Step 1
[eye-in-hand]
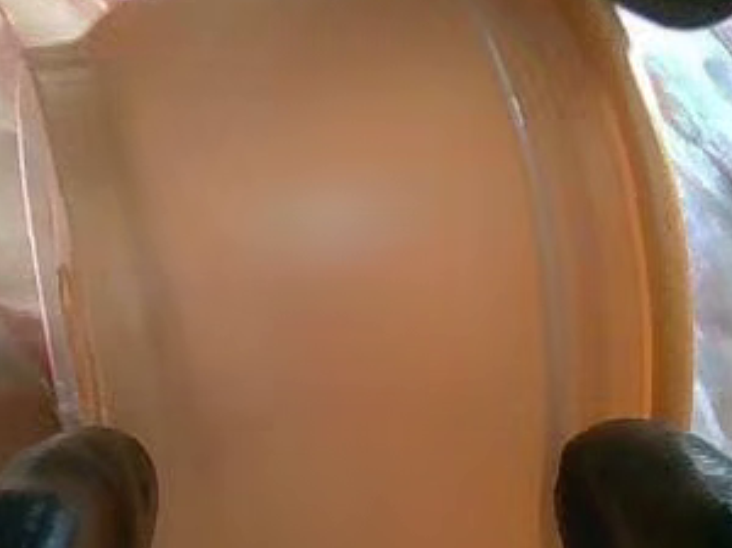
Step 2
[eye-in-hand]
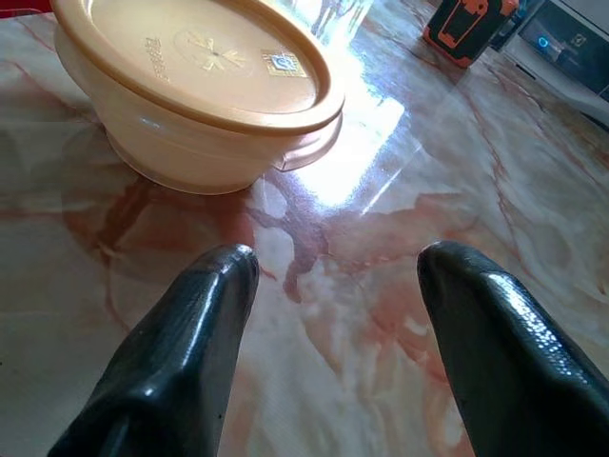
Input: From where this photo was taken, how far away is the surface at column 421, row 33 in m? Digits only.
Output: 0.513
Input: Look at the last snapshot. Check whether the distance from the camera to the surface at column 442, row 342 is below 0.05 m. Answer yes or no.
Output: No
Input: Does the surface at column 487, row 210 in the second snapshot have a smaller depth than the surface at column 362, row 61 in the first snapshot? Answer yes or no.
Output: No
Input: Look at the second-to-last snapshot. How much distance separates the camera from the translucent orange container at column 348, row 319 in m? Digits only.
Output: 0.115
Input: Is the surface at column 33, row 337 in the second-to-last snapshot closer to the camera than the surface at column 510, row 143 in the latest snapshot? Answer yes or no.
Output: Yes
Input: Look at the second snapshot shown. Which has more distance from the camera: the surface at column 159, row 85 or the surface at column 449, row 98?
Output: surface at column 449, row 98
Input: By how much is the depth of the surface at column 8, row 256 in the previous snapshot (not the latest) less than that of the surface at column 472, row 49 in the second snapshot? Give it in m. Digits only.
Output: 0.289
